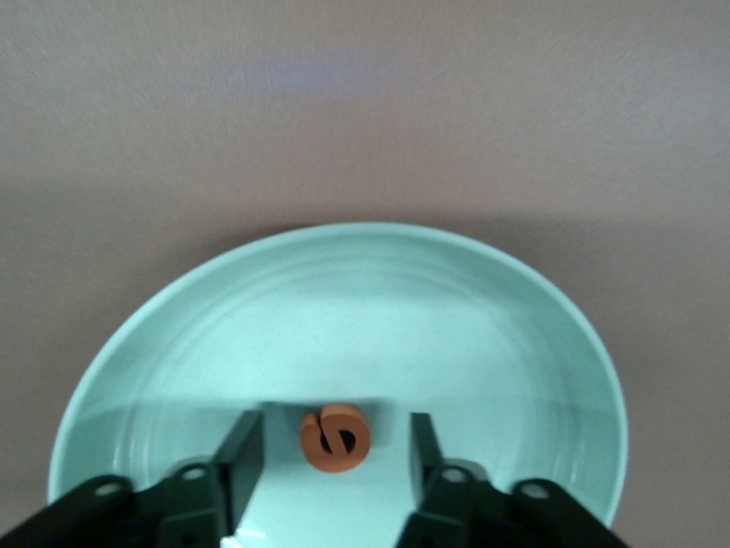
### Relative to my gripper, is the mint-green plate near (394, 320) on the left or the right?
right

